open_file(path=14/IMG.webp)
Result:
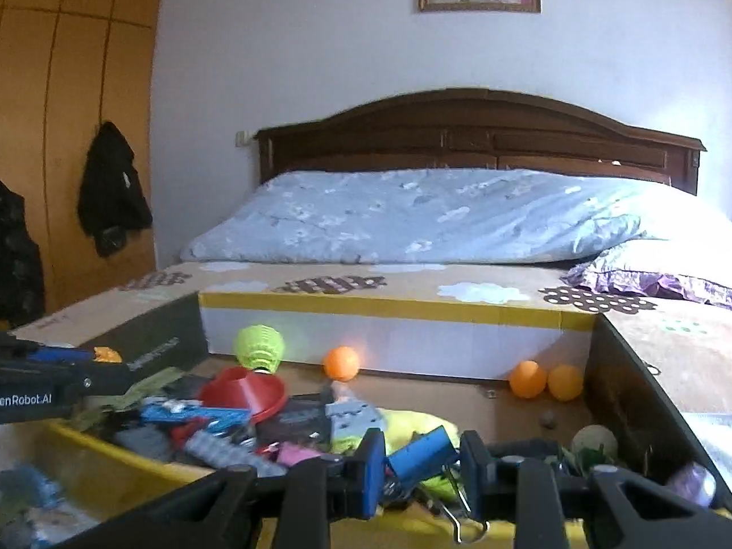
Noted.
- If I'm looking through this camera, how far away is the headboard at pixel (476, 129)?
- 170.2 centimeters
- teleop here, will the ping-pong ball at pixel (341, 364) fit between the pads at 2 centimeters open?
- No
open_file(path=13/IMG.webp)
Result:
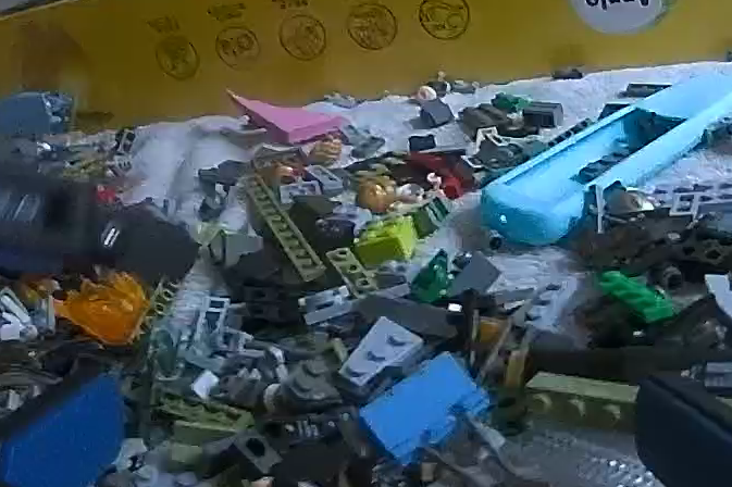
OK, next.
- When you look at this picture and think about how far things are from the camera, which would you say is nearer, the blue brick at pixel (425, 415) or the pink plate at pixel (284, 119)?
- The blue brick
